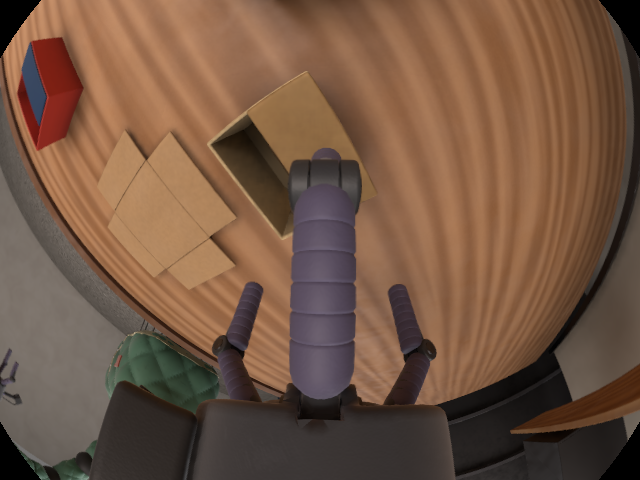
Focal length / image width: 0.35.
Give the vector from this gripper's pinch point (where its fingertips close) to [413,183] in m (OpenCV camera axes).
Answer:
(0.079, -0.060, 0.048)

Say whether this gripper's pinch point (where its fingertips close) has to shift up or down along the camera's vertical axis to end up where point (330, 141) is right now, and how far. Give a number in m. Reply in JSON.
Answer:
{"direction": "up", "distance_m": 0.061}

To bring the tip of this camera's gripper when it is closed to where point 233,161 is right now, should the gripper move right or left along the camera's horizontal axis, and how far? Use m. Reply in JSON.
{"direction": "left", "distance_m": 0.058}

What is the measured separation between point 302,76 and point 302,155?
4.2 centimetres

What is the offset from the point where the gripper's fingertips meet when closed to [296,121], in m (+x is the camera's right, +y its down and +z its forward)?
(-0.015, -0.070, -0.032)

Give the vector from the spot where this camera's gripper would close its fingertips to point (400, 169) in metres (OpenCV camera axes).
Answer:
(0.065, -0.070, 0.042)

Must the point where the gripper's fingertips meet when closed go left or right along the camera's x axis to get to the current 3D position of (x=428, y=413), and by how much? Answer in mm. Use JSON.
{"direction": "right", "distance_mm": 21}

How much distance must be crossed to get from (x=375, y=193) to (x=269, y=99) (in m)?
0.08

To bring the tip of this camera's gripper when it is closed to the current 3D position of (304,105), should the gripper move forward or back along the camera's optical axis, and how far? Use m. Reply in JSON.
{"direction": "back", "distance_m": 0.037}

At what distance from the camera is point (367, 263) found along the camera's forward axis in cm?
23.7

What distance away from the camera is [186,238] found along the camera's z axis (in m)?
0.22

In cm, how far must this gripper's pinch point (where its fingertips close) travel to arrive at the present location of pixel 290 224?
3.9

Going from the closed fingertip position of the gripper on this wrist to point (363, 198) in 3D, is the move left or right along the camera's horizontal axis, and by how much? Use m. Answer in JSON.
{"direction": "right", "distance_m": 0.021}

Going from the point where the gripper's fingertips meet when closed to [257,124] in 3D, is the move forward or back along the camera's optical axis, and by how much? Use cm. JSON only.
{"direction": "back", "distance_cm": 3.1}

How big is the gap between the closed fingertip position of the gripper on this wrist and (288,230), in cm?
3.4

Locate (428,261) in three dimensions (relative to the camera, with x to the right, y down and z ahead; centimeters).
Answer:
(12.5, 2.5, 23.3)

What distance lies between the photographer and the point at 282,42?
11.6 centimetres

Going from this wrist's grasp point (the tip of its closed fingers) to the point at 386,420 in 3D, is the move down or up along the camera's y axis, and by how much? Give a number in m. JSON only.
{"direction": "down", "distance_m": 0.025}

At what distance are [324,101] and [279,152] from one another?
3.6cm

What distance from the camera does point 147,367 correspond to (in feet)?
1.30
